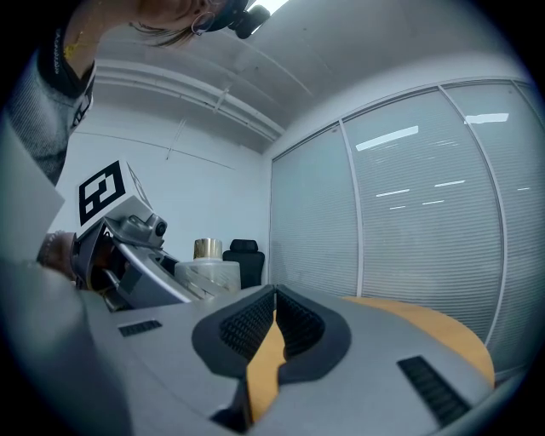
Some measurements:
Question: Estimate the distance between the camera and the container @ x=209, y=275.
Answer: Approximately 0.3 ft.

Question: please estimate depth for the surface at x=193, y=116
Answer: 4.5 ft from the camera.

Question: From the camera's viewpoint, is the surface at x=376, y=197 closer in than the surface at x=317, y=117? (Y/N)
Answer: Y

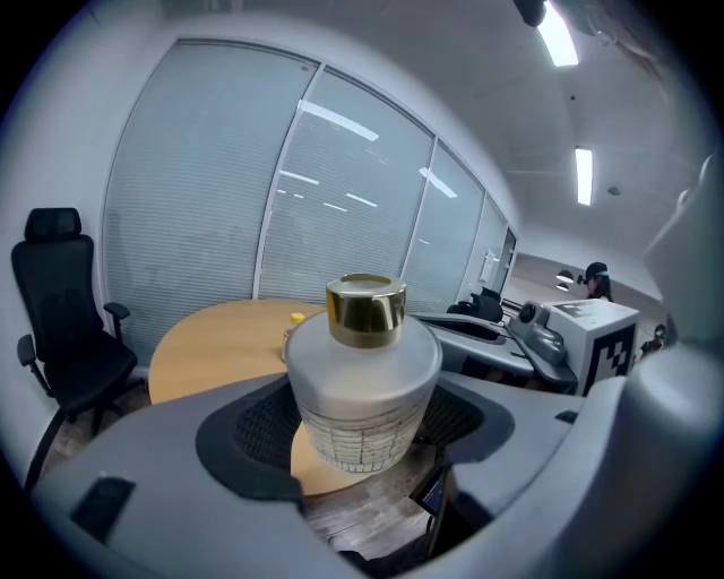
Question: Estimate the distance between the camera and the surface at x=248, y=235.
Answer: Approximately 2.6 ft.

Question: please estimate depth for the surface at x=244, y=348
Answer: 1.6 ft from the camera.

Question: From the camera's viewpoint, is the surface at x=467, y=290 closer in than the surface at x=438, y=154? (Y/N)
Answer: N

